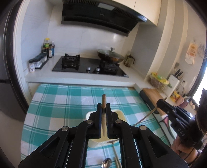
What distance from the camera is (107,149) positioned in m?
0.278

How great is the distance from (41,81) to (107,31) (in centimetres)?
98.5

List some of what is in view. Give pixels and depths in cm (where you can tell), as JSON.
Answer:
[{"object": "teal-and-white checked tablecloth", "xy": [58, 103], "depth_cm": 42.0}, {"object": "slim wooden chopstick", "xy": [104, 102]}, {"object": "shiny metal spoon", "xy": [106, 163]}, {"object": "cream container", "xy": [121, 114], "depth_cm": 32.6}]

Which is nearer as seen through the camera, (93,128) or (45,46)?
(93,128)

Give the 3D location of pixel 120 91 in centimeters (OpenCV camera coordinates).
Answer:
(15.2, 4.9, 68.2)

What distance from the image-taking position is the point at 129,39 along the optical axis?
1.038 m

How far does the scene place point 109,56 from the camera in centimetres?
72.5

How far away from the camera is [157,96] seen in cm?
62.2

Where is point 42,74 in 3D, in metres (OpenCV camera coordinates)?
(-0.483, -0.087, 0.500)

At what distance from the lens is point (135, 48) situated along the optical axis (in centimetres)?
103.9

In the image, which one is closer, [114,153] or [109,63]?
[114,153]

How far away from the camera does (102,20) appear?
68.8cm

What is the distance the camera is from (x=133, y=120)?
1.484 feet

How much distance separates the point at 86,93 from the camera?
55.7 cm

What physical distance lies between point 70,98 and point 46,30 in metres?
0.911

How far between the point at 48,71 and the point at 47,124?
44.3 cm

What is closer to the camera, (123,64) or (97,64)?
(97,64)

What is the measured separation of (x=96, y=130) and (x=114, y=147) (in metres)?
0.344
